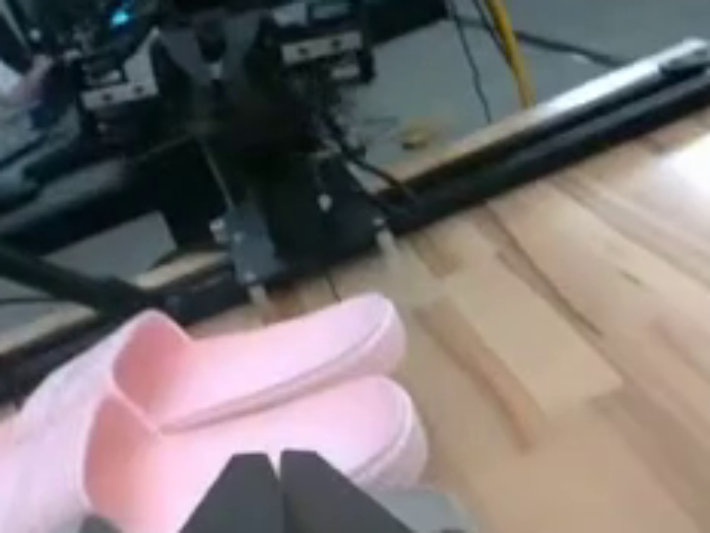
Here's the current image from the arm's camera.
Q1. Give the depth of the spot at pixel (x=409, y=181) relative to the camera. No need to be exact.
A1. 86 cm

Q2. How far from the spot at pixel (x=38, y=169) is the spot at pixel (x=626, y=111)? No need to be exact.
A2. 72 cm

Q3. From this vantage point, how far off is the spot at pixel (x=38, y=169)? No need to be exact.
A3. 121 cm

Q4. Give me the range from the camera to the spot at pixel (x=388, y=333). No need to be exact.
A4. 49 cm

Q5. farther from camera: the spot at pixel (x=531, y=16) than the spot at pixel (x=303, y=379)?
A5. Yes

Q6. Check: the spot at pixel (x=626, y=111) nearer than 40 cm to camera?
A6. No

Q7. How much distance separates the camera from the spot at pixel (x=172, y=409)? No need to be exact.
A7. 48 cm

